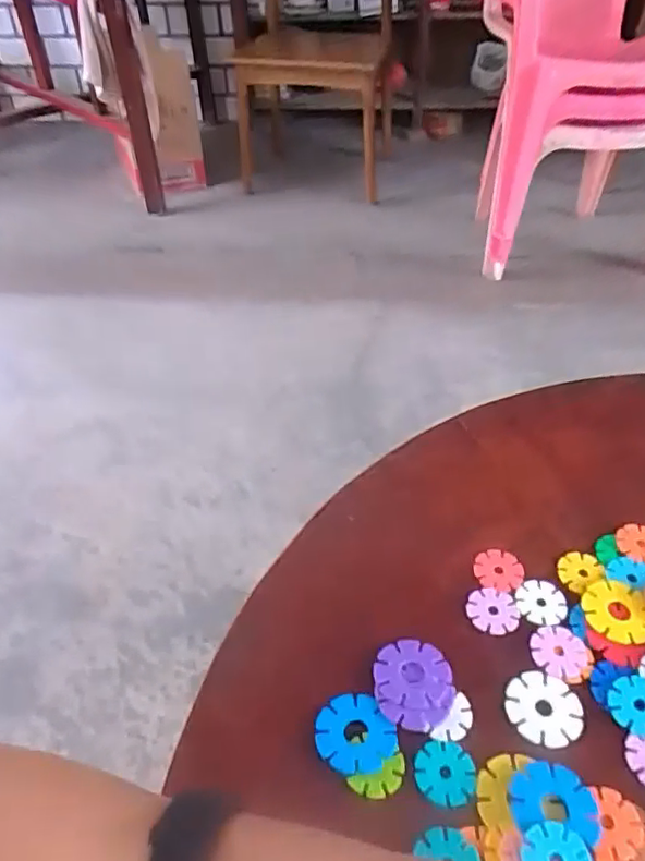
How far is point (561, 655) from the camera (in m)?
0.38
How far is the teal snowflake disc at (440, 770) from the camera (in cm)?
33.6
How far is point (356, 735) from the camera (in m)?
0.34
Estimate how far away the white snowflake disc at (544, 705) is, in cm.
36.3
